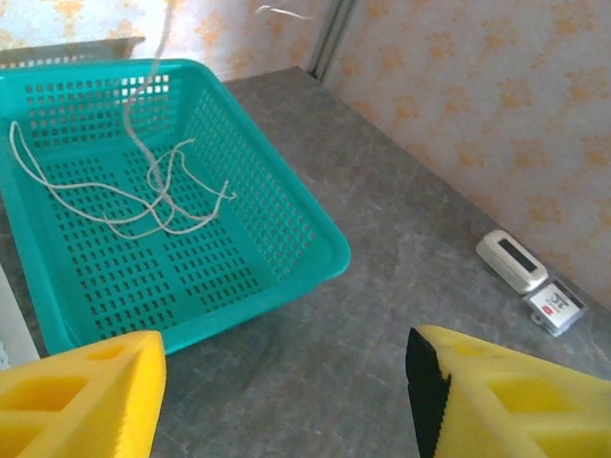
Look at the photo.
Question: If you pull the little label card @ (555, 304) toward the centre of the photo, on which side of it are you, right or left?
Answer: left

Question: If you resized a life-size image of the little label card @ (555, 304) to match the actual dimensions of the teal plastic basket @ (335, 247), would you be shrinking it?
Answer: no

